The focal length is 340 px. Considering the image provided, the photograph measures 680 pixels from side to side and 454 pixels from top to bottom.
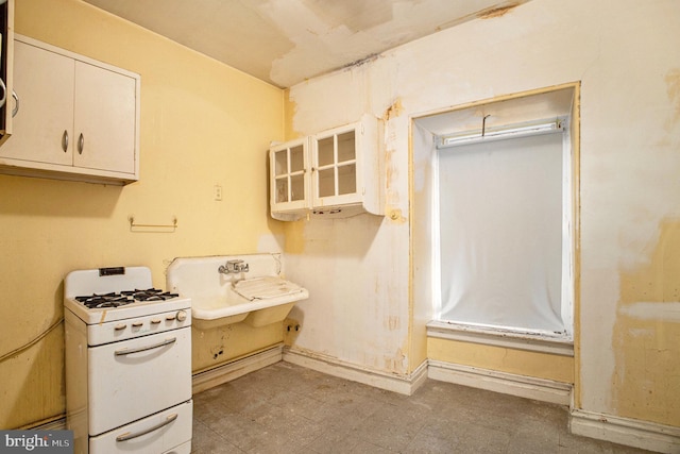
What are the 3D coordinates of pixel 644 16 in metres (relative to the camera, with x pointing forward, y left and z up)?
(1.83, -1.67, 1.15)

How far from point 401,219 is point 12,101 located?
7.36 feet

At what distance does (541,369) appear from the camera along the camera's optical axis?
2.41 meters

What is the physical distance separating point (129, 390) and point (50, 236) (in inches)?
41.5

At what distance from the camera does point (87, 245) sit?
2.07m

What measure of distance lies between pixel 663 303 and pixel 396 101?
207 cm

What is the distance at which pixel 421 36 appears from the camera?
2.49 meters

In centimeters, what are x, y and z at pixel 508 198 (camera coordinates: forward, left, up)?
(273, -137, 23)

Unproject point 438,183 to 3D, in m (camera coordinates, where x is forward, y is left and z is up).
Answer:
(3.06, -0.90, 0.40)

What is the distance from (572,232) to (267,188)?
2.48 meters

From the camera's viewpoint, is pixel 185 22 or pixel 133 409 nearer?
pixel 133 409

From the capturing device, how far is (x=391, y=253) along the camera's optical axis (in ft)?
8.64

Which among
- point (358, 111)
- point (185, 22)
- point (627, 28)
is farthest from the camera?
point (358, 111)

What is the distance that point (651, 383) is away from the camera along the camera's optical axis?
1.79 metres

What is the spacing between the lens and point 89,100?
1866mm

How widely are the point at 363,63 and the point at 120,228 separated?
2222mm

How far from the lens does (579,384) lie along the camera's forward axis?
195 centimetres

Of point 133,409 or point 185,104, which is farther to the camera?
point 185,104

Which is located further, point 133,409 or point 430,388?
point 430,388

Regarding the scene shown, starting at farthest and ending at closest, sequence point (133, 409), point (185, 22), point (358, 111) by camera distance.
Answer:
point (358, 111), point (185, 22), point (133, 409)

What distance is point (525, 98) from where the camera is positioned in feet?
7.18

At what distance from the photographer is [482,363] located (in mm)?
2633

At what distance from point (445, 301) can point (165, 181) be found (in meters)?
2.49
